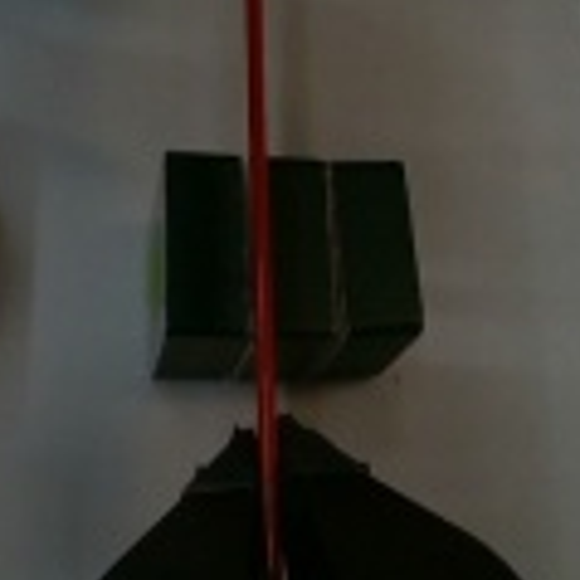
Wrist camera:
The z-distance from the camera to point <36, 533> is 17.9 centimeters.
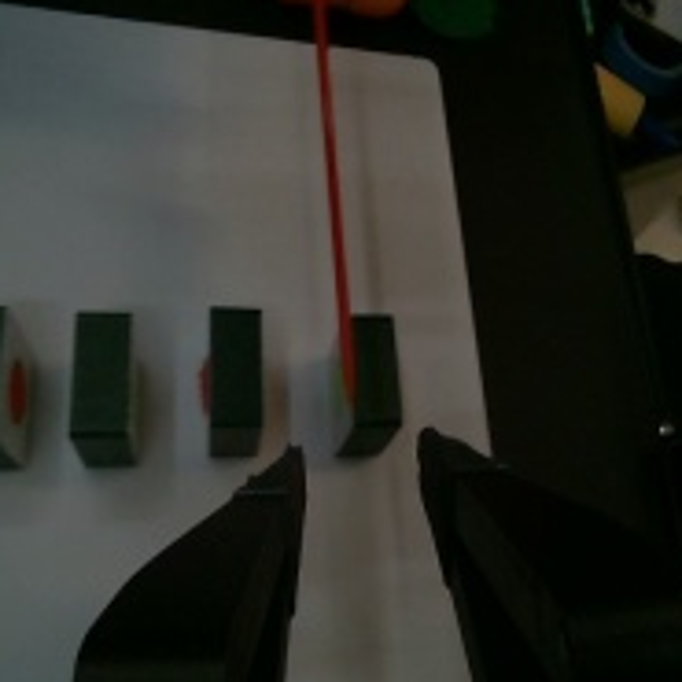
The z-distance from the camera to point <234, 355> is 20.2 centimeters.
